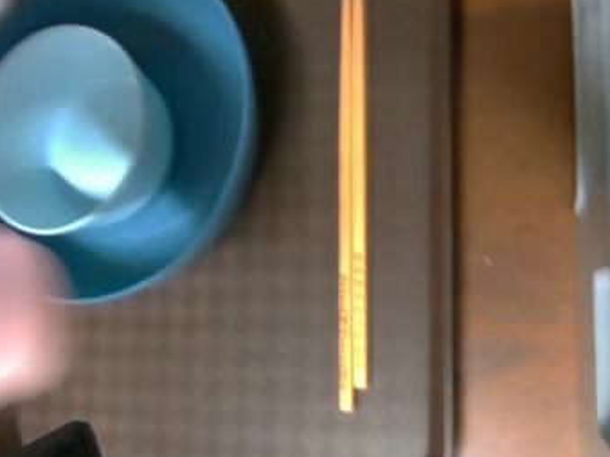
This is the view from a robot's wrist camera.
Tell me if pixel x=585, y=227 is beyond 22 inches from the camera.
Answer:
no
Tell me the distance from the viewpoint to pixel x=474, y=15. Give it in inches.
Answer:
12.5 inches.
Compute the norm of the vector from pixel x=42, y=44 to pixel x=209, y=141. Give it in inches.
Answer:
Best guess: 4.3 inches.
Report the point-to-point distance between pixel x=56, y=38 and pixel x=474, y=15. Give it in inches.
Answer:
About 9.4 inches apart.
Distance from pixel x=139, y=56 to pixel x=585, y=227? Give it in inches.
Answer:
I'd say 11.3 inches.
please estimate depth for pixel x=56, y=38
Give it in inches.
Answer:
14.2 inches or so.
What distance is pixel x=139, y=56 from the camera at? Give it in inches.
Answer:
Approximately 15.3 inches.
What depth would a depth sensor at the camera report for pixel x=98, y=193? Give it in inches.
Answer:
Somewhere near 15.4 inches.
